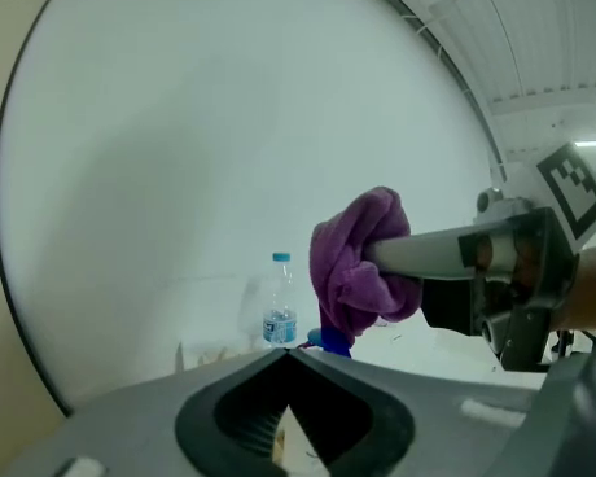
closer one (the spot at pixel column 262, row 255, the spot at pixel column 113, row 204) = spot at pixel column 113, row 204
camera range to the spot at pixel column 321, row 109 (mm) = 482
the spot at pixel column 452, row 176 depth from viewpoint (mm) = 1026
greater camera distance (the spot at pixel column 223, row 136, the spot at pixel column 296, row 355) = spot at pixel column 223, row 136
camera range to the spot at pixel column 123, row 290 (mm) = 258
